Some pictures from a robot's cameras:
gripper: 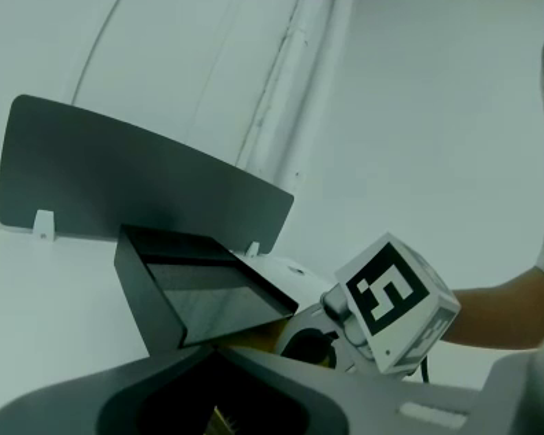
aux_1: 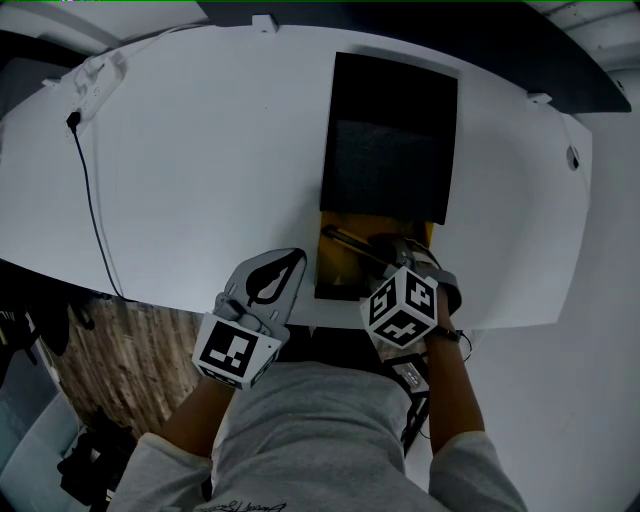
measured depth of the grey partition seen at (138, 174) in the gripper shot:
0.353 metres
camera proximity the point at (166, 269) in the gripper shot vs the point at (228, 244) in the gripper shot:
the point at (166, 269) in the gripper shot
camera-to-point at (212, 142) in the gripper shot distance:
0.600 metres
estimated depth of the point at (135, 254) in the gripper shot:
0.219 metres
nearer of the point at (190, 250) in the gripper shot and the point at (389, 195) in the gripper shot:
the point at (190, 250) in the gripper shot
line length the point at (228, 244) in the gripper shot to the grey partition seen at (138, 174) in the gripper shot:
0.343 metres
